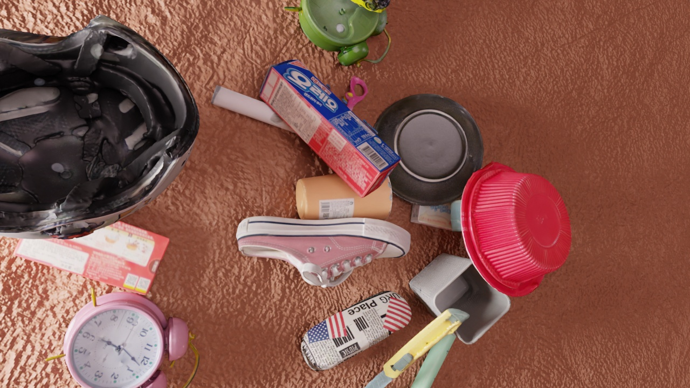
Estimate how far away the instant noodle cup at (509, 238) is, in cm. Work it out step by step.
Opposite edges: (509, 167), (509, 296)
Physical size ≈ 17.9 cm
Apparent size = 296 − 167 = 129 px
Focal length ≈ 490 px
Depth = focal length × physical size / apparent size = 490 × 17.9 / 129 = 68.0 cm
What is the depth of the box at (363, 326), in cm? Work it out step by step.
Opposite edges: (303, 357), (406, 300)
Physical size ≈ 16.3 cm
Apparent size = √((406 − 303)² + (357 − 300)²) = 118 px
Depth = focal length × physical size / apparent size = 490 × 16.3 / 118 = 67.7 cm
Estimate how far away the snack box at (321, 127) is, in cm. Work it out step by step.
Opposite edges: (270, 68), (384, 180)
Physical size ≈ 21.4 cm
Apparent size = √((384 − 270)² + (180 − 68)²) = 160 px
Depth = focal length × physical size / apparent size = 490 × 21.4 / 160 = 65.5 cm
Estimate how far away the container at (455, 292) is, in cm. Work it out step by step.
Opposite edges: (428, 263), (491, 326)
Physical size ≈ 13.0 cm
Apparent size = √((491 − 428)² + (326 − 263)²) = 89 px
Depth = focal length × physical size / apparent size = 490 × 13.0 / 89 = 71.6 cm
